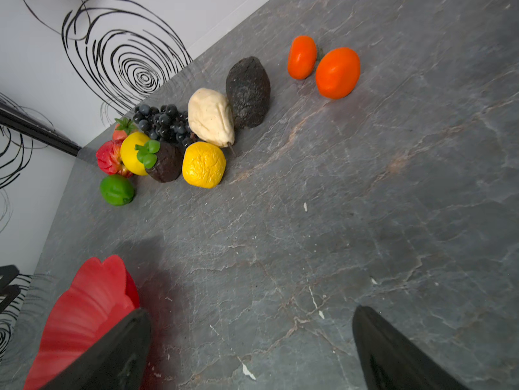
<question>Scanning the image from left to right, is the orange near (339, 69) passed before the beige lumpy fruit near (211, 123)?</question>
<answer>no</answer>
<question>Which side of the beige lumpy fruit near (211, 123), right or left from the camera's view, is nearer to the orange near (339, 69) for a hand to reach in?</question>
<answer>right</answer>
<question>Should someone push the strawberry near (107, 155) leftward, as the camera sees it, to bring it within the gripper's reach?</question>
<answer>no</answer>
